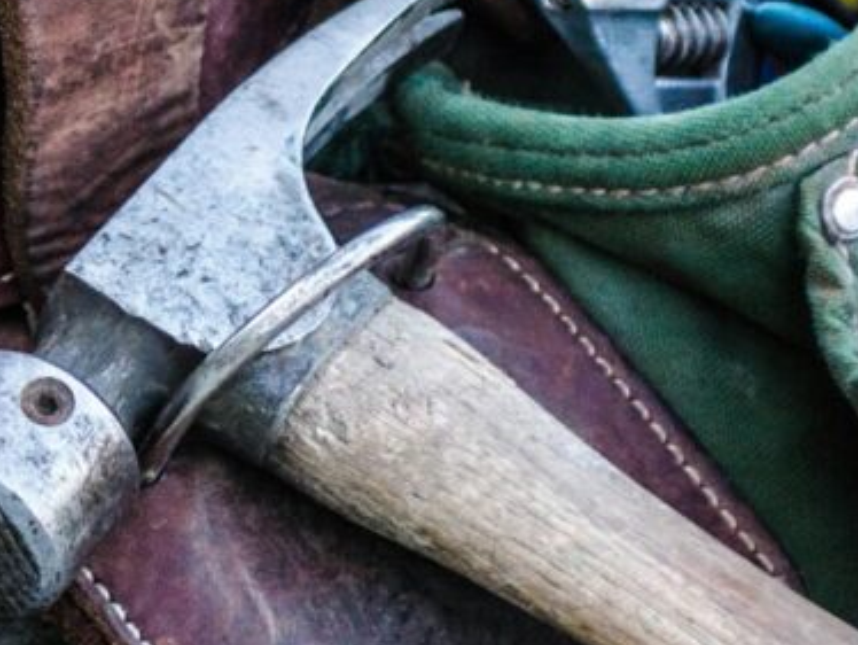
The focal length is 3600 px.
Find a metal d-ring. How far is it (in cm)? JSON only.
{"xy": [274, 329], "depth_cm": 62.0}
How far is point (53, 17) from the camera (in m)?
0.638
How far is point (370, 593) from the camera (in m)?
0.644
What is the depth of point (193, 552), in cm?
63.8
